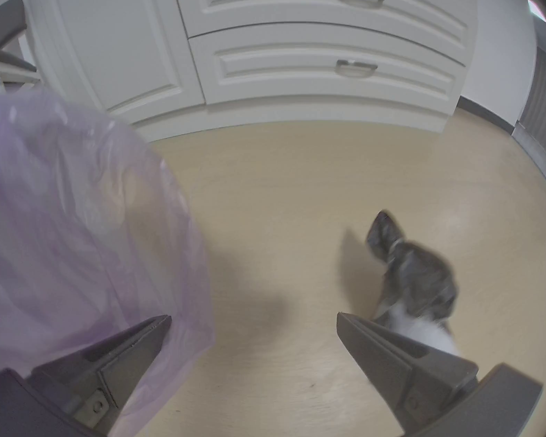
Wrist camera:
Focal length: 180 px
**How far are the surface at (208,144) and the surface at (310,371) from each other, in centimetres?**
approx. 51.7 centimetres

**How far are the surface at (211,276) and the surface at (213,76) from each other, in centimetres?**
approx. 46.4 centimetres

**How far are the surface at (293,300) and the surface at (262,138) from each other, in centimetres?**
approx. 39.2 centimetres

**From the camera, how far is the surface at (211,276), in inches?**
approx. 9.1 inches

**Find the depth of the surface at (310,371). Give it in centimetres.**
approx. 15.7 centimetres

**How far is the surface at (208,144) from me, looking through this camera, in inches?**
approx. 17.7 inches

